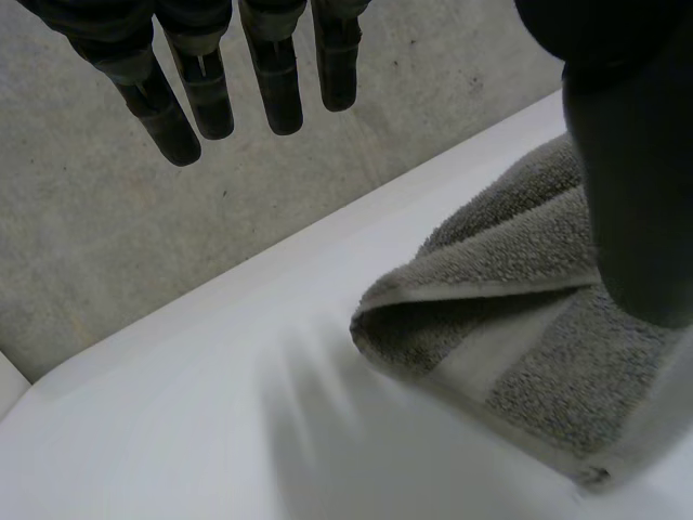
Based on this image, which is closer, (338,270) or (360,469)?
(360,469)

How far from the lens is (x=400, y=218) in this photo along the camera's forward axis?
482mm

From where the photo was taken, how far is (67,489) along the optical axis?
280 mm

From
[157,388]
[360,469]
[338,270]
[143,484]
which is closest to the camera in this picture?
[360,469]

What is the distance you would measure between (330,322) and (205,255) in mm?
345

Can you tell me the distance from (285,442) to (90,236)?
0.476 m

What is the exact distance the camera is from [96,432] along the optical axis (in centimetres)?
33.7

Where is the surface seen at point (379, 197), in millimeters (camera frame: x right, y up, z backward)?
(45, 93, -599)

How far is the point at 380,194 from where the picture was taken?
0.615 metres

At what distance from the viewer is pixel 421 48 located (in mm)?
624

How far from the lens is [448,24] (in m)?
0.627

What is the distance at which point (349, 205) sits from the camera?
63.8cm

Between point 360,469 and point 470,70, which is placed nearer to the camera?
point 360,469

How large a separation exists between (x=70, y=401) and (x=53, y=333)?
0.195 m

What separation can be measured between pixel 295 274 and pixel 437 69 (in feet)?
1.310

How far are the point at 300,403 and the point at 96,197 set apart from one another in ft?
1.509

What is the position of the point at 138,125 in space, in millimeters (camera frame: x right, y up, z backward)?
(-271, 179, -546)

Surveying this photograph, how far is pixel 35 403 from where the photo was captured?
0.480m

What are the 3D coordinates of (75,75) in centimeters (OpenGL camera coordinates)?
(-33.3, 23.0, -51.5)

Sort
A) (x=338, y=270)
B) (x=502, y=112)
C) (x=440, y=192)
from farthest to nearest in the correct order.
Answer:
(x=502, y=112), (x=440, y=192), (x=338, y=270)

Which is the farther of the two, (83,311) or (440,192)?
(83,311)

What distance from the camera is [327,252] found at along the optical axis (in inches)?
19.03

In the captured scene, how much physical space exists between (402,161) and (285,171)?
181 millimetres
